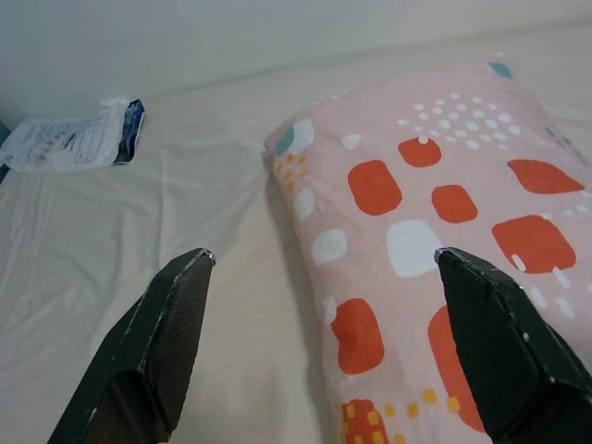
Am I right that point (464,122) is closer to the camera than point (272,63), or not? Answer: yes
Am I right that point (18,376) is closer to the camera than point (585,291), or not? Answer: no
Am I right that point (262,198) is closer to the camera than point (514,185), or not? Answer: no
